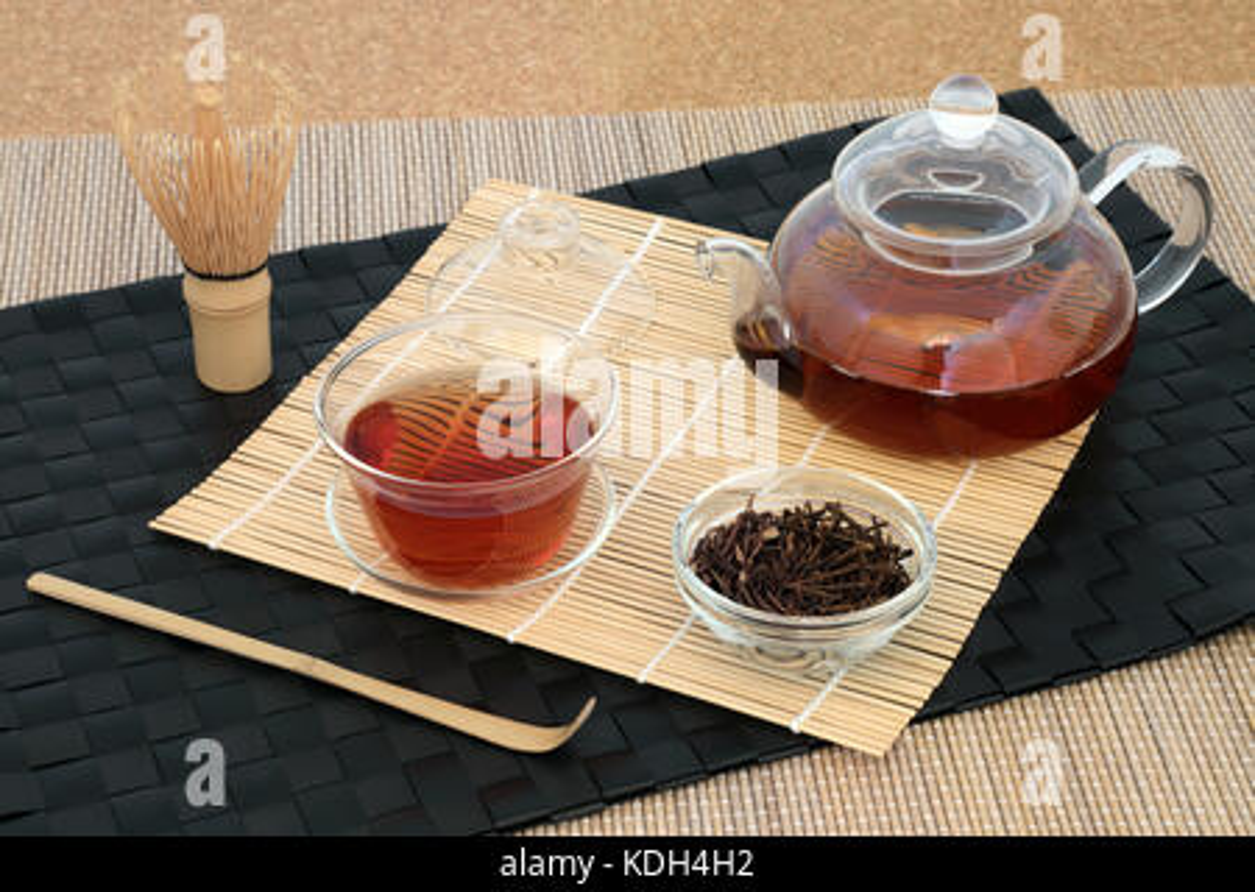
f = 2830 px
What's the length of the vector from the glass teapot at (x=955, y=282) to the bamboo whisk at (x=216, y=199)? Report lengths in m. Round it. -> Roughly 0.24 metres.
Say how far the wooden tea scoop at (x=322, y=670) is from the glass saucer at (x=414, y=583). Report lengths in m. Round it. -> Roughly 0.05 metres.
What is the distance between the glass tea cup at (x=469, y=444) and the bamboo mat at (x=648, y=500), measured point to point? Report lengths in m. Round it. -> Roughly 0.07 metres.
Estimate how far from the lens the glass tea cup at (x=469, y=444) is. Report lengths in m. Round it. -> Roughly 0.89 metres.
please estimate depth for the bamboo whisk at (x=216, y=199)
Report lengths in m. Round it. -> Roughly 0.91 metres.
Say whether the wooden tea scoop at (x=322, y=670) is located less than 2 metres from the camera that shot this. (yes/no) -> Yes.
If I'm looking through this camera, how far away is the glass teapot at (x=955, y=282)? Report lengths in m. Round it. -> Roughly 0.89 metres.
